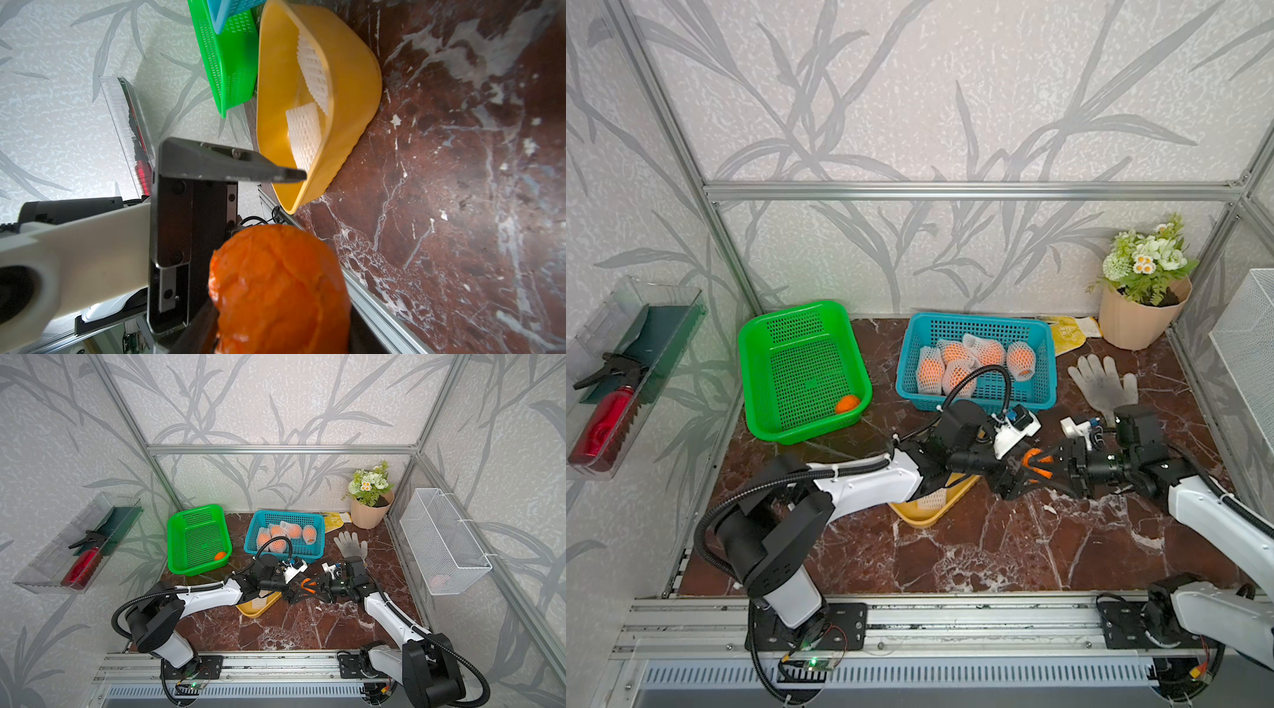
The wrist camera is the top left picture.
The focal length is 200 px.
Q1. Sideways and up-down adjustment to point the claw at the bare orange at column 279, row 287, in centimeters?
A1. right 0.0; up 3.1

